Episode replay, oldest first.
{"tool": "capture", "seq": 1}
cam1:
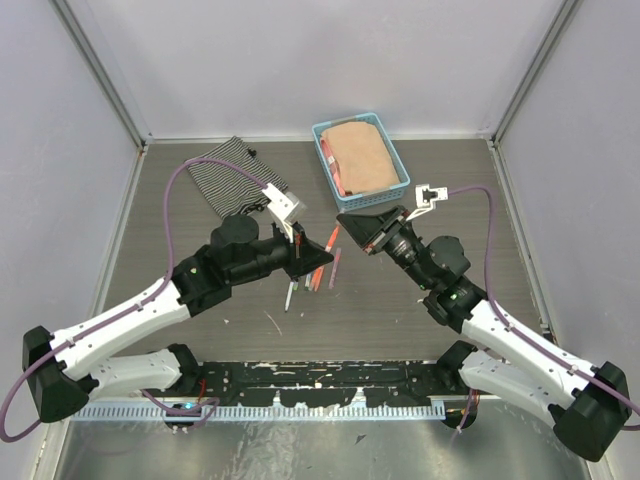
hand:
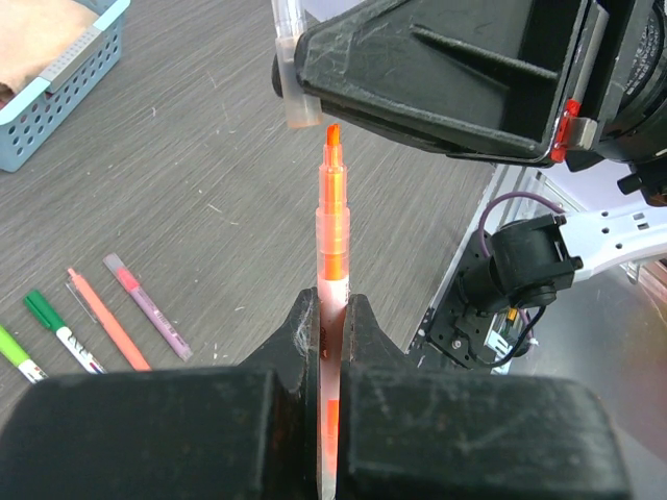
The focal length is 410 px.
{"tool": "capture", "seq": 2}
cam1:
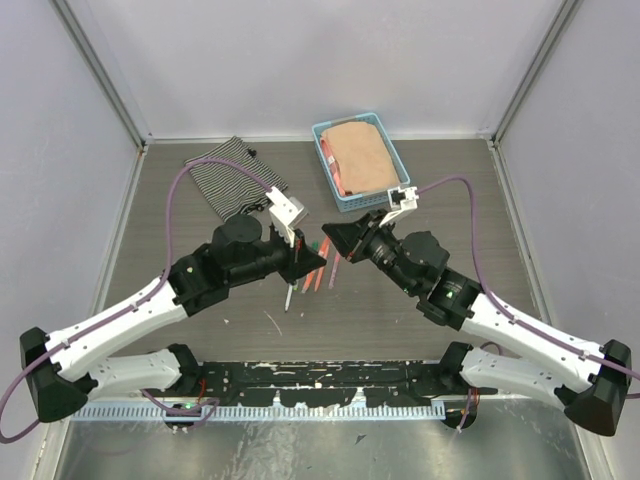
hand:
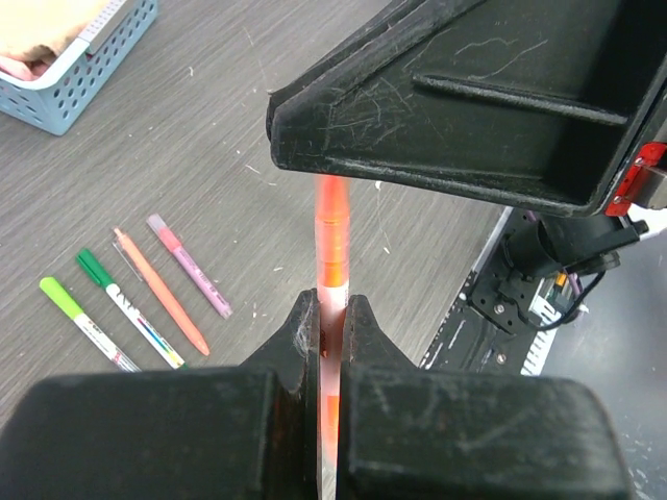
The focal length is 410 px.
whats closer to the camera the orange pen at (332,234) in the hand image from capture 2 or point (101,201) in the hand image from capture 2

orange pen at (332,234) in the hand image from capture 2

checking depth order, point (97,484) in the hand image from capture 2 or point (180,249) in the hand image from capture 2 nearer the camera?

point (97,484) in the hand image from capture 2

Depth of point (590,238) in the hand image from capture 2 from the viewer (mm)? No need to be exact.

378

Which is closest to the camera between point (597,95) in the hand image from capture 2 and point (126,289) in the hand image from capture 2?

point (597,95) in the hand image from capture 2

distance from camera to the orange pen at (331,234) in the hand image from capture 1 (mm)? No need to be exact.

117

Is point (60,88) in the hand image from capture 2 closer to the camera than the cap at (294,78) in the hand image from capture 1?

No

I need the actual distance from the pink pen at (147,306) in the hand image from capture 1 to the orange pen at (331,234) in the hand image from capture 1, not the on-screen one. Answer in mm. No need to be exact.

304

